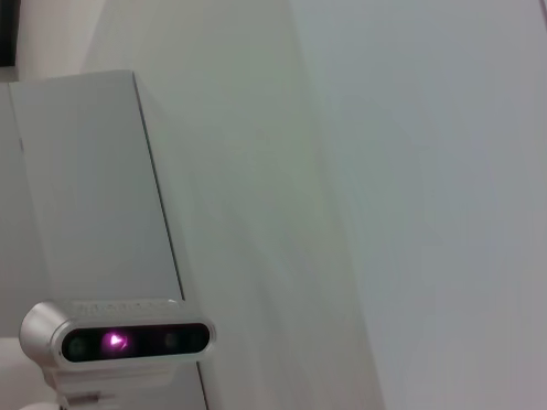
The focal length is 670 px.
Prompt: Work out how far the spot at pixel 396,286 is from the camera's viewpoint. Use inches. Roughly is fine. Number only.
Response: 30

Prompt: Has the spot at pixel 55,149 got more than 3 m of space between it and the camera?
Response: no

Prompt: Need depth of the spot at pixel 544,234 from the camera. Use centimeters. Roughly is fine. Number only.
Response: 53

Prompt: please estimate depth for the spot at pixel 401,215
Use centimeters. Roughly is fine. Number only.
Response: 71

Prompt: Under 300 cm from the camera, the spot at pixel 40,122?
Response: yes

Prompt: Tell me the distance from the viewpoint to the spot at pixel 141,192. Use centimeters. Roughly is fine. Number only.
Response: 199

